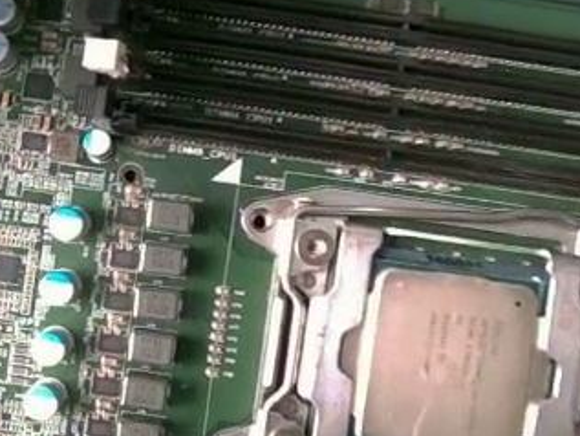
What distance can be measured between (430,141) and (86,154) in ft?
0.27

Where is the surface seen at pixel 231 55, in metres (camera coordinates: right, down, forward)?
(-0.014, -0.038, 0.172)

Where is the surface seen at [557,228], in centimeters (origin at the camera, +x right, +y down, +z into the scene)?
(6.3, 0.3, 18.1)

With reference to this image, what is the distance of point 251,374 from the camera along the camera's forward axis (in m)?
0.17

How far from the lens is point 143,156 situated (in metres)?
0.17

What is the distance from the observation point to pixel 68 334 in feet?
0.54

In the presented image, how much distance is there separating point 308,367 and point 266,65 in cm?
7.2

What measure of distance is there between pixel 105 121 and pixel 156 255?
0.03 meters

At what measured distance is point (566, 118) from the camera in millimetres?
183

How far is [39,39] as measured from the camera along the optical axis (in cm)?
16.9

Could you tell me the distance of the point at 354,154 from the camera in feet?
0.57

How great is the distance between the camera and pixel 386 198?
0.578 ft

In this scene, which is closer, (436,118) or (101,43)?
(101,43)

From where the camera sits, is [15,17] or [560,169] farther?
[560,169]

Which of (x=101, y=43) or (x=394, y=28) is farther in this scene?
(x=394, y=28)

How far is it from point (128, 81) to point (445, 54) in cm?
7.6

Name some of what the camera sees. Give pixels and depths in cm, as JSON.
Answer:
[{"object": "cpu", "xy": [449, 367], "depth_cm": 17.0}, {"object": "cover", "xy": [308, 348], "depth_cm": 16.8}]

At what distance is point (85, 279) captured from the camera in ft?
0.55
